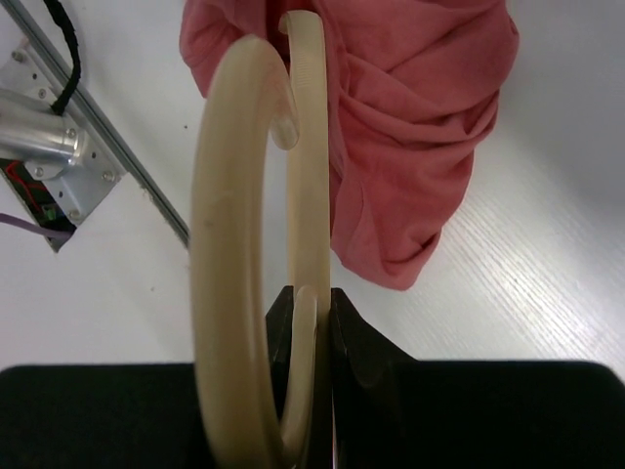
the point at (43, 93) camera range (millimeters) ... 408
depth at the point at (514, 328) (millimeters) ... 304
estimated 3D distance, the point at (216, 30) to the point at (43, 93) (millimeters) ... 264
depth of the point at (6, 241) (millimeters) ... 438
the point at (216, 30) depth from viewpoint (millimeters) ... 268
